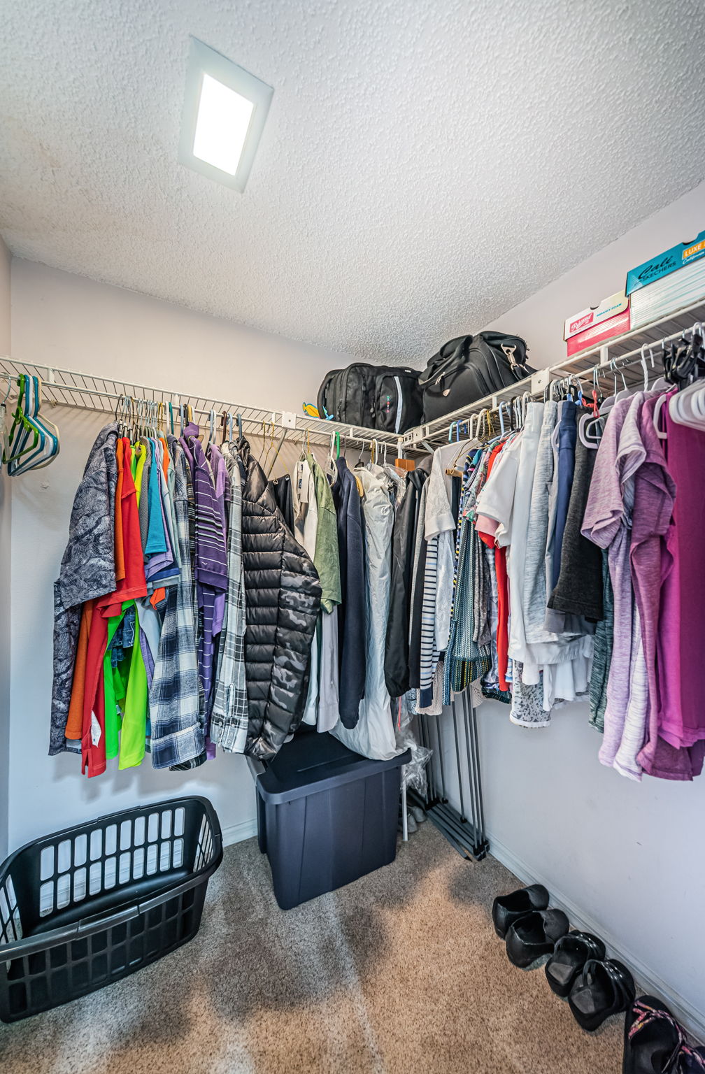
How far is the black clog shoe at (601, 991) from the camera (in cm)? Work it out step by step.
Edges: (570, 1011), (630, 973)
Real size across the view ≈ 20.8 cm
Size in pixels = √((630 − 570)² + (1011 − 973)²) = 71 px
Focal length ≈ 390 px
Distance from the camera = focal length × real size / size in pixels = 390 × 20.8 / 71 = 114.3 cm
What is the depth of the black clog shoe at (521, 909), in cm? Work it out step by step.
Edges: (494, 927), (547, 889)
Real size across the view ≈ 24.1 cm
Size in pixels = √((547 − 494)² + (927 − 889)²) = 65 px
Distance from the camera = focal length × real size / size in pixels = 390 × 24.1 / 65 = 144.6 cm
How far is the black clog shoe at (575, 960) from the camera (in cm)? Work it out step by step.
Edges: (600, 939), (551, 989)
Real size across the view ≈ 22.6 cm
Size in pixels = √((600 − 551)² + (989 − 939)²) = 70 px
Distance from the camera = focal length × real size / size in pixels = 390 × 22.6 / 70 = 125.9 cm
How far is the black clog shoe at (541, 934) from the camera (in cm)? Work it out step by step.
Edges: (506, 953), (567, 917)
Real size across the view ≈ 24.2 cm
Size in pixels = √((567 − 506)² + (953 − 917)²) = 71 px
Distance from the camera = focal length × real size / size in pixels = 390 × 24.2 / 71 = 132.9 cm
